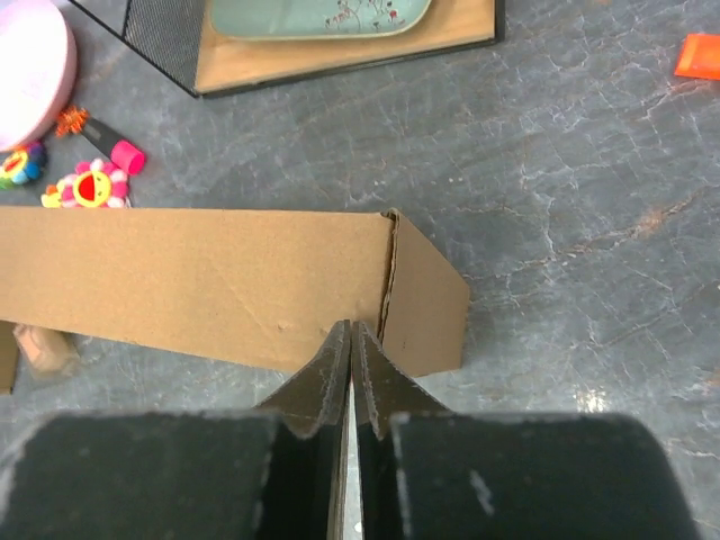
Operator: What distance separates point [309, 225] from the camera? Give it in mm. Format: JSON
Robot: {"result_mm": 166}
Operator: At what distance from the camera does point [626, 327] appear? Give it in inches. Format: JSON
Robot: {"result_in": 10.9}
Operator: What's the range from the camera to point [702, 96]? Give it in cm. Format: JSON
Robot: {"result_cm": 28.1}
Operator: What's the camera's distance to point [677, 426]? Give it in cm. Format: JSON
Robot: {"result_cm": 25.9}
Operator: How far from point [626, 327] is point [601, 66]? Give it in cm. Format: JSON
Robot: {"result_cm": 18.3}
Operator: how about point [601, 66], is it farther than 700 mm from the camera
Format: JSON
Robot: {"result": false}
